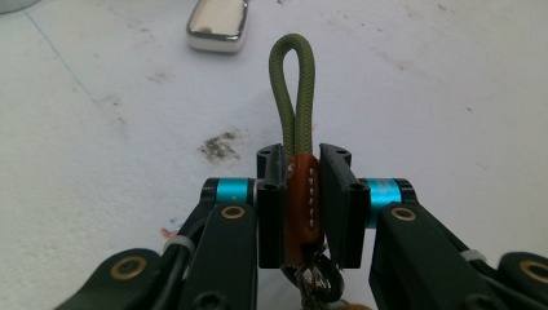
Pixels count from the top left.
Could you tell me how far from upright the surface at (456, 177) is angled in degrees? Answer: approx. 90°
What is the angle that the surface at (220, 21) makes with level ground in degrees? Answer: approx. 2°
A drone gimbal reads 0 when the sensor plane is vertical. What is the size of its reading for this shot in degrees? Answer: approx. 58°
